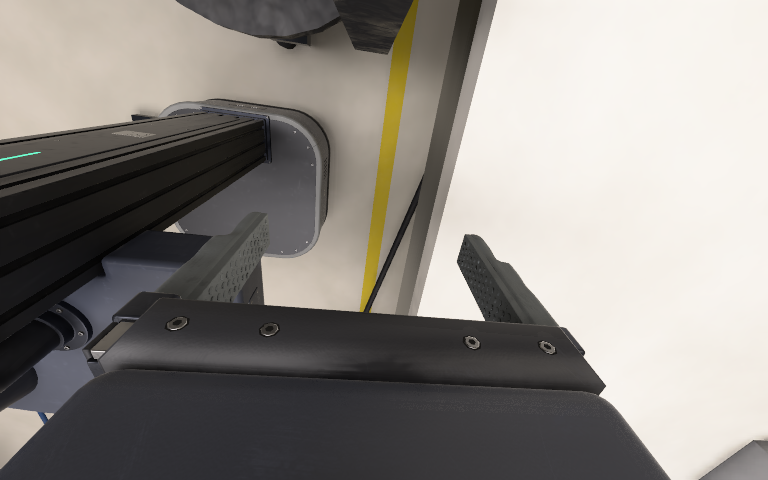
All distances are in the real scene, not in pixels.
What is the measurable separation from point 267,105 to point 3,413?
2.634 meters

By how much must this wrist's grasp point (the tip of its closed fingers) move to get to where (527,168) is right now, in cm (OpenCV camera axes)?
(14.7, -6.8, 10.6)

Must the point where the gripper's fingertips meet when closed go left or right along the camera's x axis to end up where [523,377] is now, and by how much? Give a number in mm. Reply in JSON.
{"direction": "right", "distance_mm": 42}

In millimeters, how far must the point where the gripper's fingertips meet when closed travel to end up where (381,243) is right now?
1109

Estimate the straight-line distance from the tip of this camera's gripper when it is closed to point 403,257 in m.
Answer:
1.160

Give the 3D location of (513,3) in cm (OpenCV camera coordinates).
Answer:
(9.7, -17.6, 21.0)

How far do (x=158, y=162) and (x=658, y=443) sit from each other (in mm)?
977

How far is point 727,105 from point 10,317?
65.1cm

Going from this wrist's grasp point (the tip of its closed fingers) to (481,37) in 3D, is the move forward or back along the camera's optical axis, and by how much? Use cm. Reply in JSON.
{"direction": "forward", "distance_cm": 6.9}

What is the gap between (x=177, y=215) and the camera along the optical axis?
1.458 ft

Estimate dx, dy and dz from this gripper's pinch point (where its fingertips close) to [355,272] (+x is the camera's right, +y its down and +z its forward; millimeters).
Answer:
(-127, 156, 1182)

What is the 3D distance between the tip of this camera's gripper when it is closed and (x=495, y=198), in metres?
0.175

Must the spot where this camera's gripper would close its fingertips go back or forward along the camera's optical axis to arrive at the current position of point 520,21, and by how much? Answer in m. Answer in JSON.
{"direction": "forward", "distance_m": 0.051}

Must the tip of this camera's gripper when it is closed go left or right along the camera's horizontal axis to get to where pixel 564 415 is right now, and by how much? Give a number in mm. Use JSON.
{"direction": "right", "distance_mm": 46}

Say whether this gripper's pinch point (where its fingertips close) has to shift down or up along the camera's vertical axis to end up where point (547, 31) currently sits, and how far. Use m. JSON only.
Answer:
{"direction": "up", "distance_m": 0.161}

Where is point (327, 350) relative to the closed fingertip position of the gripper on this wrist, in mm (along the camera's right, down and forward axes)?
(-4, 26, -99)

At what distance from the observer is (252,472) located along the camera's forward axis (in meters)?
0.042

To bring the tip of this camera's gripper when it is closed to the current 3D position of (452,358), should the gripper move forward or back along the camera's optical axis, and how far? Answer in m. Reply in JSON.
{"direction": "back", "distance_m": 0.097}

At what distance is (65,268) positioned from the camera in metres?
0.280

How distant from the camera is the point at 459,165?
0.266m
